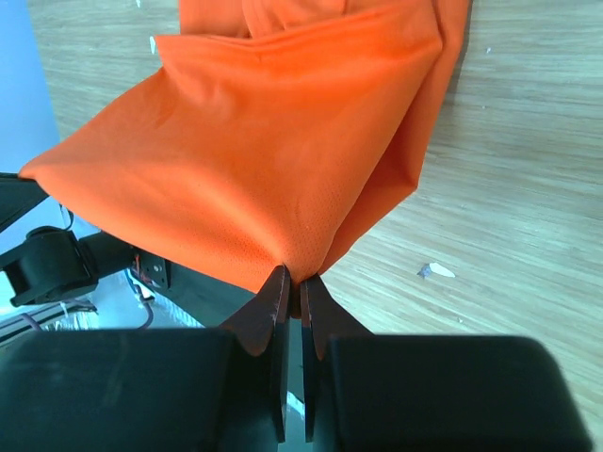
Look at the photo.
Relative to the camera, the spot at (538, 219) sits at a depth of 0.195 m.
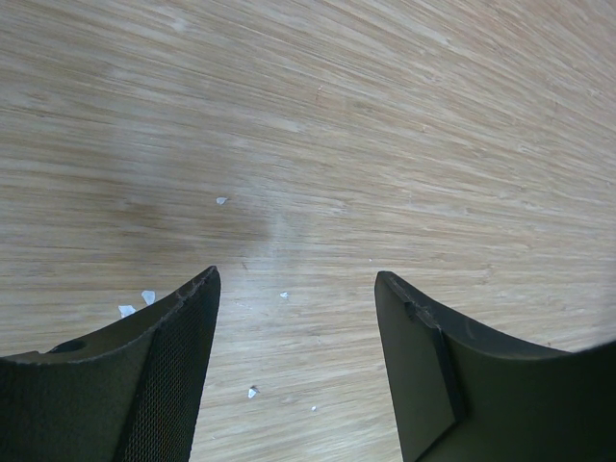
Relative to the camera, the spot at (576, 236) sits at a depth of 0.345 m.
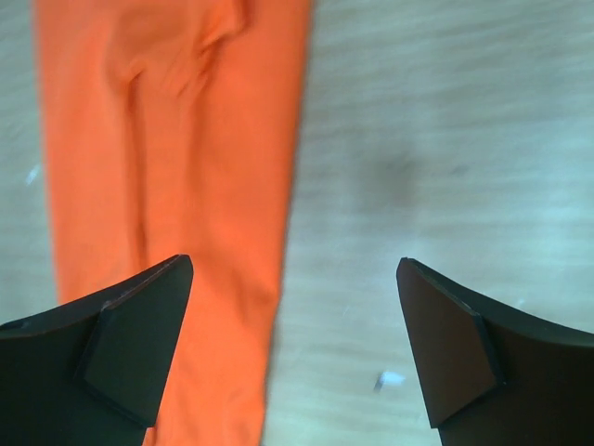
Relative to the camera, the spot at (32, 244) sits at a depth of 0.366 m.
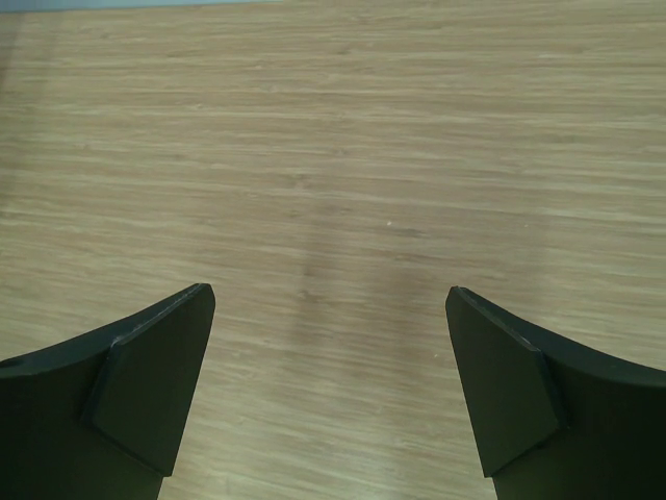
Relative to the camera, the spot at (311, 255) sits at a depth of 0.278 m.
